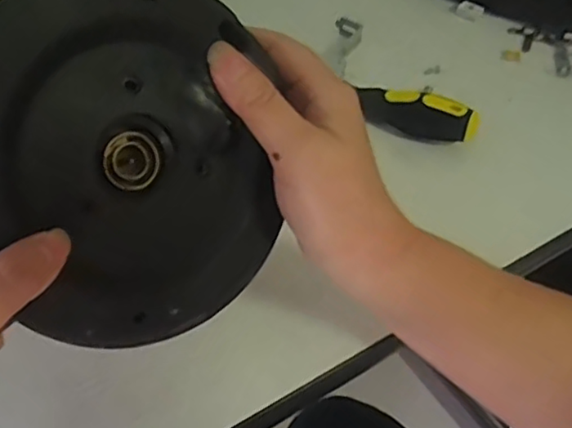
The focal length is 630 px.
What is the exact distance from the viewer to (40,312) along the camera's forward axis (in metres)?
0.23

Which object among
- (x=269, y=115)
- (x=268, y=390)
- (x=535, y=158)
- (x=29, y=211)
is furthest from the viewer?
(x=535, y=158)

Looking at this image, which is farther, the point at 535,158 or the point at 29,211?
the point at 535,158

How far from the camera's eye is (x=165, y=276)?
26.3 cm

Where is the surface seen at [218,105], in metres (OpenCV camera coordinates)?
(-0.029, -0.046, 0.266)

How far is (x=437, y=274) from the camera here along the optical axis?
0.29 meters

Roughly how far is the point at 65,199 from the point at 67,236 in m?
0.01

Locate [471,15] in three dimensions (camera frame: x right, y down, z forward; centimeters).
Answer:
(16.0, -17.2, 55.0)

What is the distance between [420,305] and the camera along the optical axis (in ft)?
0.92

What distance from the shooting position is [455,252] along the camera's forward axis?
297 millimetres

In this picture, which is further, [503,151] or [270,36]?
[503,151]

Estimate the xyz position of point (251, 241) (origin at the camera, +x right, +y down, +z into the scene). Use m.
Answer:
(-0.016, 0.012, 0.285)

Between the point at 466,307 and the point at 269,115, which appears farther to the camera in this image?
the point at 466,307

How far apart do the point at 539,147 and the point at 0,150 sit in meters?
0.37

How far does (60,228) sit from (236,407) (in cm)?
14.4

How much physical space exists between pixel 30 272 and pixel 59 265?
0.01 metres

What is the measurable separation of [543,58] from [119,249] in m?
0.40

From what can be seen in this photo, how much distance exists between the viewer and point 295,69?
27.7cm

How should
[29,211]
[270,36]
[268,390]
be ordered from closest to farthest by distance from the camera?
[29,211], [270,36], [268,390]

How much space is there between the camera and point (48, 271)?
0.22m

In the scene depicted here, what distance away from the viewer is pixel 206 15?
0.26 meters

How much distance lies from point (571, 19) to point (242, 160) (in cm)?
37.7

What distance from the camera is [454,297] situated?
0.29 meters
